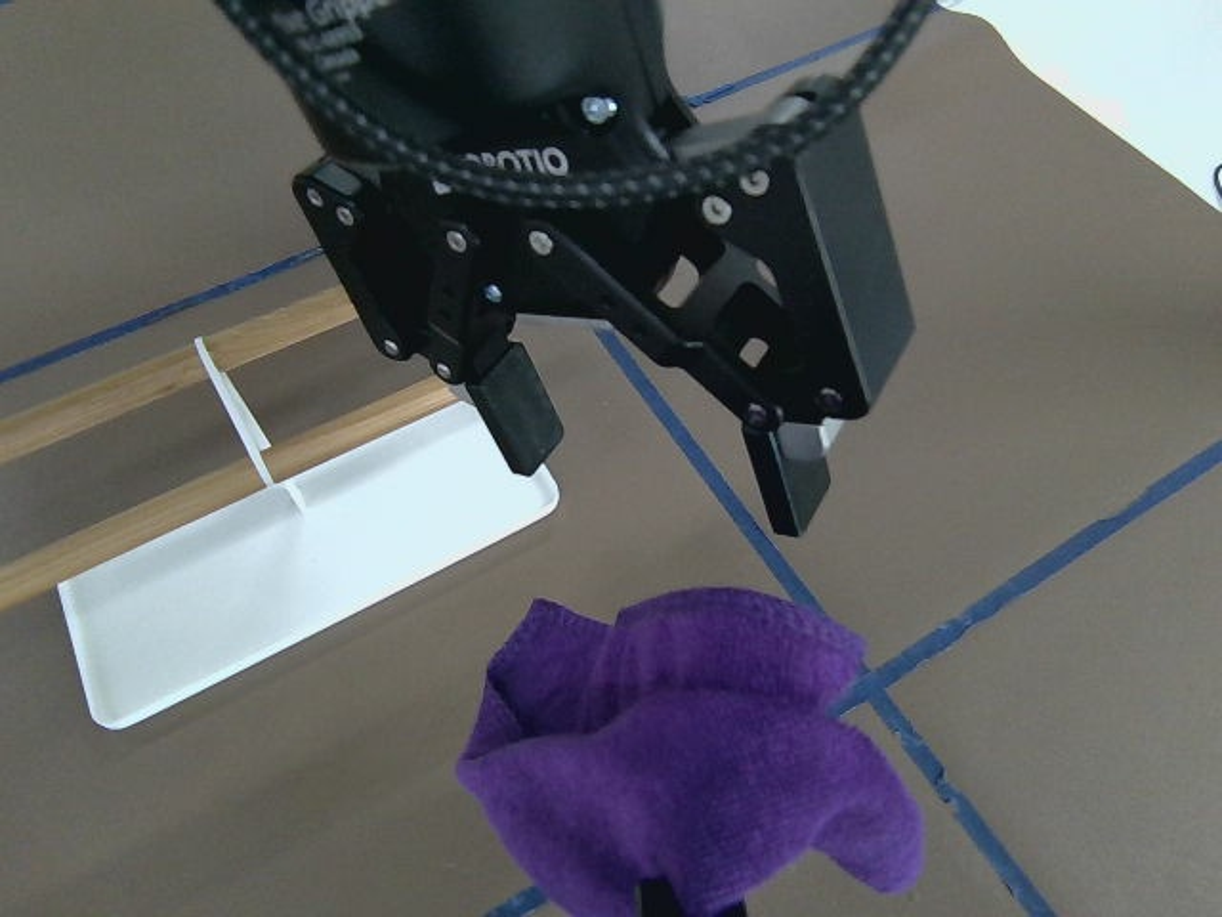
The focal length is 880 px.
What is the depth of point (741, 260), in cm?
17.6
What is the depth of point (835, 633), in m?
0.163
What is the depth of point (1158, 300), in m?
0.549
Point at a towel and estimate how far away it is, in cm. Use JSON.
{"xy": [688, 774], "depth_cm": 14.3}
